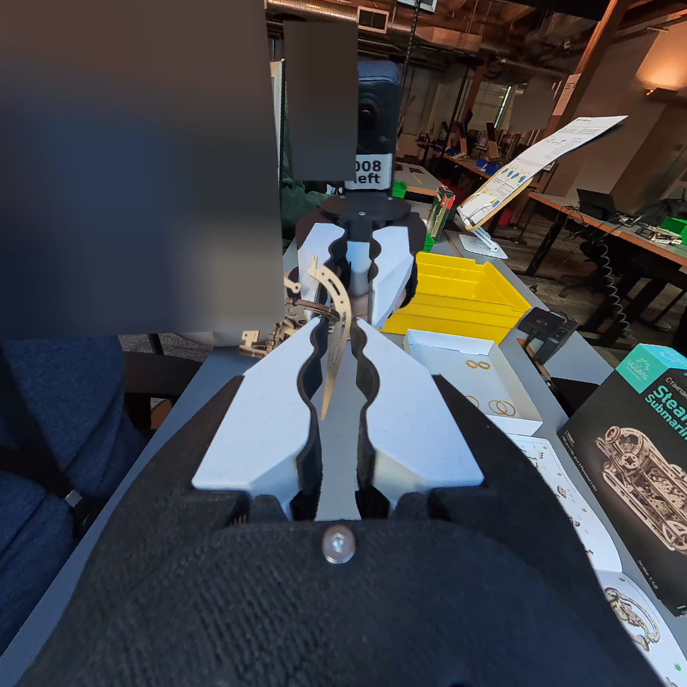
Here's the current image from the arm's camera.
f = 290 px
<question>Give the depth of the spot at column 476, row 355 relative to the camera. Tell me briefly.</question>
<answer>About 21.8 inches.</answer>
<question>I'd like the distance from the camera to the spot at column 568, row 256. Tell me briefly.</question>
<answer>Roughly 139.7 inches.</answer>
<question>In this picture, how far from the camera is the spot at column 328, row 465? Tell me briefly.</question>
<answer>Approximately 13.4 inches.</answer>
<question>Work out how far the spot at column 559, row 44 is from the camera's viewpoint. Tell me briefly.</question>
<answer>191.5 inches from the camera.</answer>
